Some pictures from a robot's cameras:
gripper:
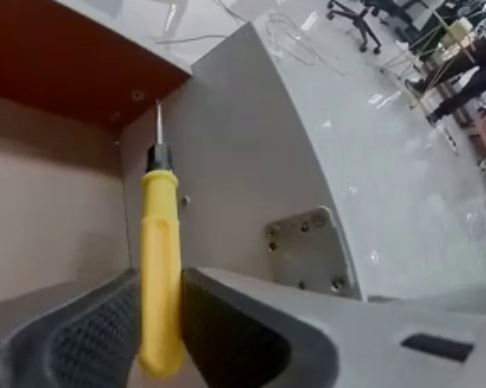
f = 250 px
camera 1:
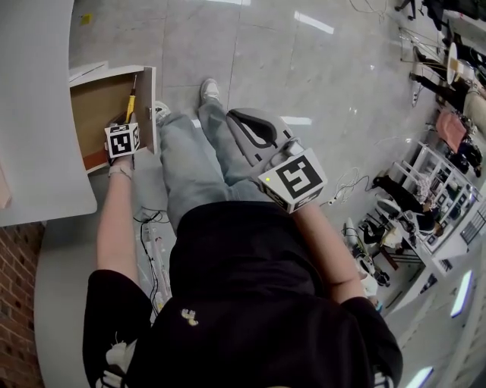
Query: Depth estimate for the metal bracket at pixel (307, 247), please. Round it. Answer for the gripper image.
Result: around 12 cm
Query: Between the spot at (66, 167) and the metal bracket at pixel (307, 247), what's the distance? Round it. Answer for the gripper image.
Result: around 17 cm
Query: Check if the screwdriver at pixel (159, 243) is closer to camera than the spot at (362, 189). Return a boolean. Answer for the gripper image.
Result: true
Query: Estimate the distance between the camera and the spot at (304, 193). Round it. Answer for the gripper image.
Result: around 13 cm
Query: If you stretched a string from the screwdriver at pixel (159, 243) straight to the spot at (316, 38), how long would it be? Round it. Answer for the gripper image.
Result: around 196 cm
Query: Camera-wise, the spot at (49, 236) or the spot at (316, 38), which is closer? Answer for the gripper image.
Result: the spot at (49, 236)
